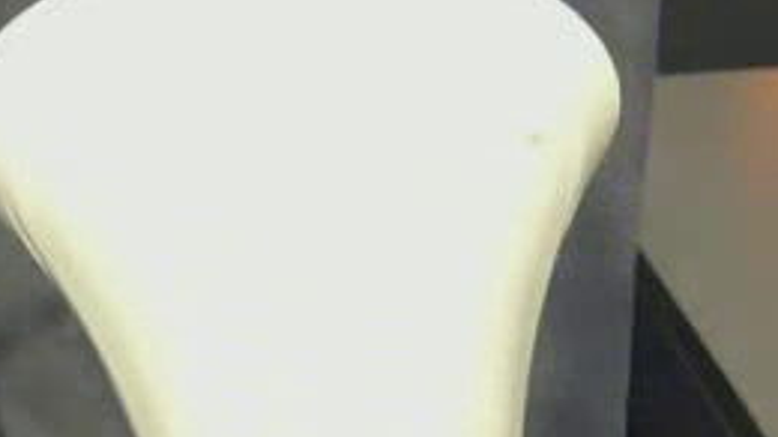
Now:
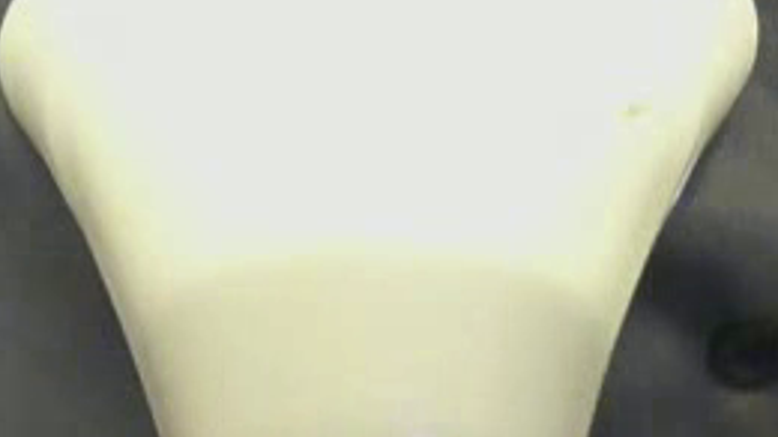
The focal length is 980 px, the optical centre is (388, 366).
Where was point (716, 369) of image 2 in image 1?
out of view
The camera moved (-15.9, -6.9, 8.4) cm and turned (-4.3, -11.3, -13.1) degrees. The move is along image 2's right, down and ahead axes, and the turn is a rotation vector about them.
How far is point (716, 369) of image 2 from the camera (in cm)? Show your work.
Same point in image 1: out of view, so can't triangulate
Depth by eye ≈ 19.6 cm
